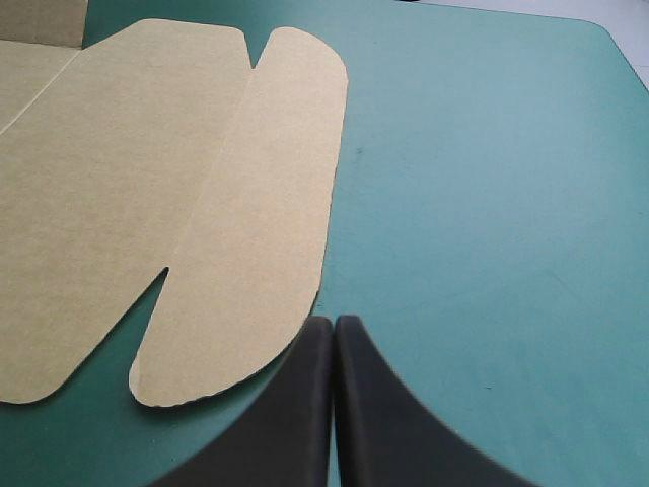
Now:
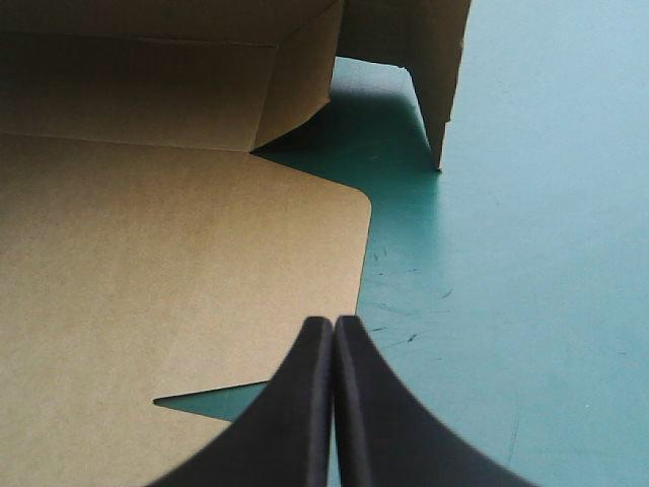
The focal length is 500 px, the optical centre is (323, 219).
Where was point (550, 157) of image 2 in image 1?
[436, 221]
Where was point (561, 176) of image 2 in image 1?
[444, 236]
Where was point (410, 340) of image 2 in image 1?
hidden
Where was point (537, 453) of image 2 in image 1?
hidden
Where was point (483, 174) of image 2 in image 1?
[381, 227]
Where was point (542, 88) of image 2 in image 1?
[433, 166]
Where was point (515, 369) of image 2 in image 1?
hidden
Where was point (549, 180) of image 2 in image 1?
[434, 238]
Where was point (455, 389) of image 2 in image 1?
hidden
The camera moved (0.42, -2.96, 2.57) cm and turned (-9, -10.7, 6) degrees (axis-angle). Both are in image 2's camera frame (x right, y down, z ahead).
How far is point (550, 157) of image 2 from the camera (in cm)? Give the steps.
In image 1: (436, 221)
Lens distortion: small
Corrected for the turn = (436, 221) rotated by (9, 10.7, -6) degrees = (537, 121)
Disparity in y = 121 - 157 = -36 px
Pixels from centre = 121 - 219 = -98 px
Depth = (focal length * move down - pixels from centre * move ahead) / disparity = (500 * (-2.96) - (-98) * 2.57) / (-36) = (-1480 - (-251.86)) / (-36) = -1228.14 / (-36) = 34.1 cm
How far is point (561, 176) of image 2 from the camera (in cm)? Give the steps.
In image 1: (444, 236)
Lens distortion: small
Corrected for the turn = (444, 236) rotated by (9, 10.7, -6) degrees = (547, 137)
Disparity in y = 137 - 176 = -39 px
Pixels from centre = 137 - 219 = -82 px
Depth = (focal length * move down - pixels from centre * move ahead) / disparity = (500 * (-2.96) - (-82) * 2.57) / (-39) = (-1480 - (-210.74)) / (-39) = -1269.26 / (-39) = 32.5 cm
